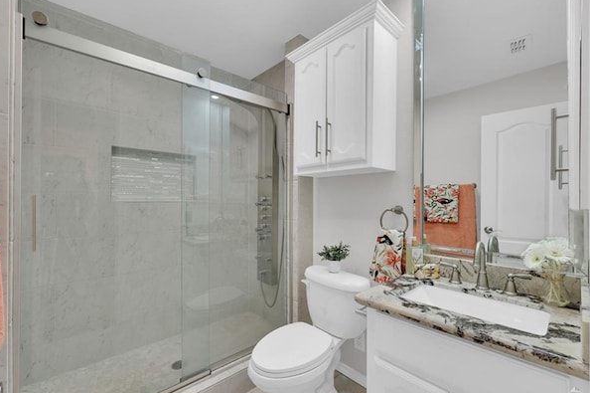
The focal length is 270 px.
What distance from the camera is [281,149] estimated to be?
2.18 meters

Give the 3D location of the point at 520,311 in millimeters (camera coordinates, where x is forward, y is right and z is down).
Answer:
(1019, 849, 434)

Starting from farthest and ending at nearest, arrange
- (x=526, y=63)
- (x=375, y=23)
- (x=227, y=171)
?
(x=227, y=171) > (x=375, y=23) > (x=526, y=63)

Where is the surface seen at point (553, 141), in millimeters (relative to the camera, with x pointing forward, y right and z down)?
(1077, 1018, -215)

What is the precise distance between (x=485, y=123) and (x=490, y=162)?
0.18 metres

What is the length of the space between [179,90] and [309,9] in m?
1.01

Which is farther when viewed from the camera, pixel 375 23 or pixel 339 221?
pixel 339 221

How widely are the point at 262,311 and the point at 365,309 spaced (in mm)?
974

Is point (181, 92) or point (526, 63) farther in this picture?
point (181, 92)

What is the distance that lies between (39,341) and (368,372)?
1857 mm

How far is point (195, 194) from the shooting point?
6.10ft

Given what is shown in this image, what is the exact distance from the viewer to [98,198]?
173 centimetres

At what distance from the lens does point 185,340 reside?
1725 mm

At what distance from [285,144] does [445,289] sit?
1488mm

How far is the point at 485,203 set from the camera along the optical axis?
49.1 inches

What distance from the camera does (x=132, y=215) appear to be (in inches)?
74.3

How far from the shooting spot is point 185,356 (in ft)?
5.46

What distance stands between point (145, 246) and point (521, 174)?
227 cm

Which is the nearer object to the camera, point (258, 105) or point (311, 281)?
point (311, 281)

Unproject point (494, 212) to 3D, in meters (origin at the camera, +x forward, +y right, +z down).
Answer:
(1.22, 0.90, 0.07)

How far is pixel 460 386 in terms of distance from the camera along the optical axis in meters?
0.85

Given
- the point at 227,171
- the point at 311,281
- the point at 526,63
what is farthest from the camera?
the point at 227,171

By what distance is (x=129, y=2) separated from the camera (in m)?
1.63
